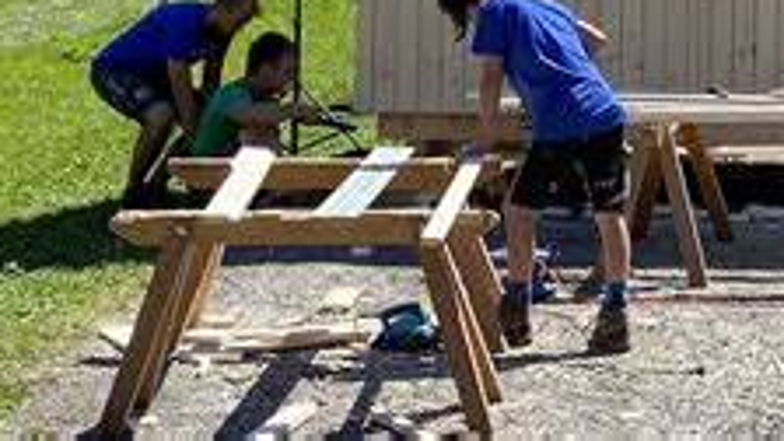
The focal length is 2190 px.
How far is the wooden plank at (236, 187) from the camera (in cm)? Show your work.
Edge pixels: (261, 147), (222, 216)
Real size ~ 30.2 cm
Size in the image = sqrt((261 - 222)**2 + (216 - 147)**2) = 79 px
Depth = focal length * real size / size in the image = 2190 * 30.2 / 79 = 837.2 cm
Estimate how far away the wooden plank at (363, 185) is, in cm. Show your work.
Edge pixels: (314, 213), (413, 148)
Real size ~ 46.7 cm
Size in the image = sqrt((413 - 314)**2 + (213 - 148)**2) = 118 px
Depth = focal length * real size / size in the image = 2190 * 46.7 / 118 = 866.7 cm
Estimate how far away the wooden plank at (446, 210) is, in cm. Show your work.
Edge pixels: (481, 158), (424, 249)
Real size ~ 39.3 cm
Size in the image = sqrt((481 - 424)**2 + (249 - 158)**2) = 107 px
Depth = focal length * real size / size in the image = 2190 * 39.3 / 107 = 804.4 cm
